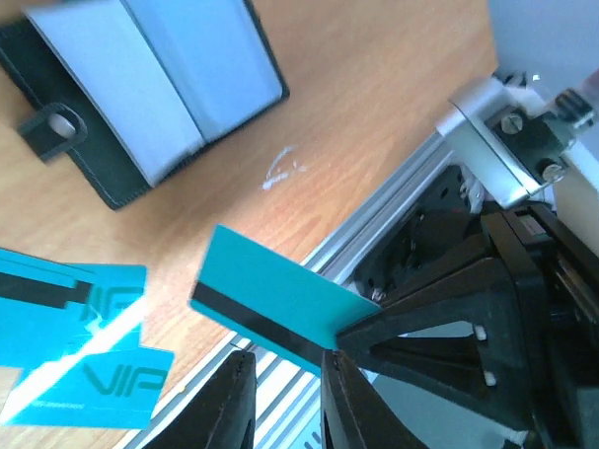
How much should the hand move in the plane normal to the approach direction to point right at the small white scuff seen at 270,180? 1.6 centimeters to the left; 2.0 centimeters down
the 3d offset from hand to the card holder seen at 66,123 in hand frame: 10.4 centimeters to the left; 4.1 centimeters up; 10.9 centimeters forward
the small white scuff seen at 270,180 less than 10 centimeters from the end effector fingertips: no
